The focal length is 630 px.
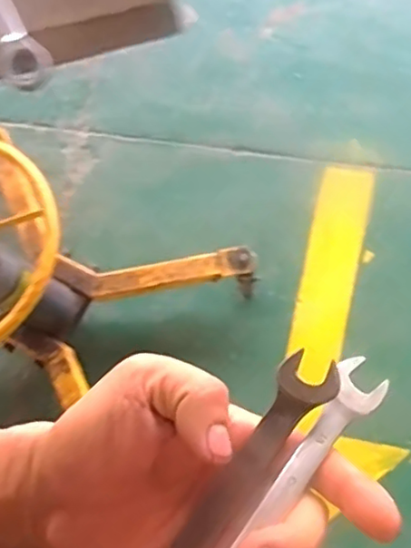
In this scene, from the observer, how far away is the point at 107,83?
1.605 meters

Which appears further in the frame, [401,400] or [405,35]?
[405,35]

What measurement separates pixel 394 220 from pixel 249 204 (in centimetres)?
34.3

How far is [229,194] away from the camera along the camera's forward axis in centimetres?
151.4

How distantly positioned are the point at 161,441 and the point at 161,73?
1.433 m

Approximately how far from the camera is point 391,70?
5.003ft

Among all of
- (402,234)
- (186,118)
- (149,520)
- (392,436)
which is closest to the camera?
(149,520)

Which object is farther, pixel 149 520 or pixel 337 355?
pixel 337 355

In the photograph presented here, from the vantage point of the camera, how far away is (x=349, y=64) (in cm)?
154.6

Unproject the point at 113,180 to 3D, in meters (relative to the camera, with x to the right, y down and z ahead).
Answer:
(-0.217, -0.226, 1.578)

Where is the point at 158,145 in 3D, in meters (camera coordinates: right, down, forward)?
(-0.109, -0.310, 1.568)

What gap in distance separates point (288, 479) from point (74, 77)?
151.0cm

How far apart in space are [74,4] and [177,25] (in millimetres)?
81

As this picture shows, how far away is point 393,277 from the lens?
4.721ft

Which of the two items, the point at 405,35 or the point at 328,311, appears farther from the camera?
the point at 405,35

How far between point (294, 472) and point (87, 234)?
1.332m

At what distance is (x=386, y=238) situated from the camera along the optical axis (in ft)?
4.732

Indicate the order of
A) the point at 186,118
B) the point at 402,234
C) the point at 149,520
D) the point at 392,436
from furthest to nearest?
the point at 186,118, the point at 402,234, the point at 392,436, the point at 149,520

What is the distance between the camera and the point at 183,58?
5.175 ft

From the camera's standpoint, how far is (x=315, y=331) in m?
1.396

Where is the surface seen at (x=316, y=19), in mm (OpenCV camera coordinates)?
(282, -640, 1589)

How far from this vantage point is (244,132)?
154.9 centimetres

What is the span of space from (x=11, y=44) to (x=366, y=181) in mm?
1072
